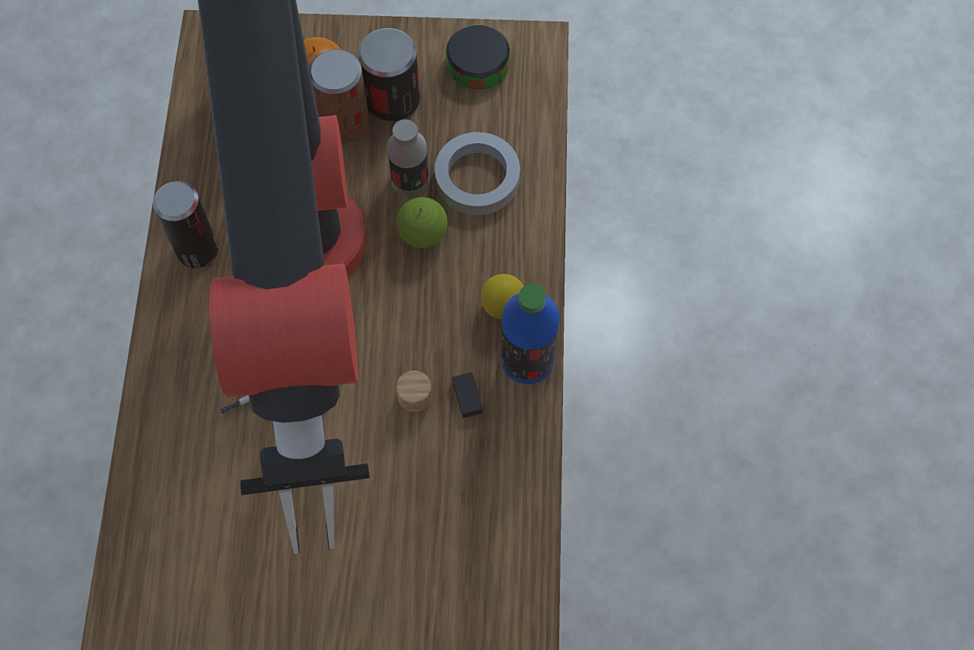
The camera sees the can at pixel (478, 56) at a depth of 5.6 feet.
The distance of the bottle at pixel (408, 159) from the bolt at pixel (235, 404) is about 1.2 feet.
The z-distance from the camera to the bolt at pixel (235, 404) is 5.1 feet.
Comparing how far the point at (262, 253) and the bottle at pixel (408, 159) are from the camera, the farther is the bottle at pixel (408, 159).
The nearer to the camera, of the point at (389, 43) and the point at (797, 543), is the point at (389, 43).
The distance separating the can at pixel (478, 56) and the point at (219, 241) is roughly 1.4 feet.
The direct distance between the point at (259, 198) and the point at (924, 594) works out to 5.0 feet.
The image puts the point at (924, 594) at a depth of 7.2 feet.
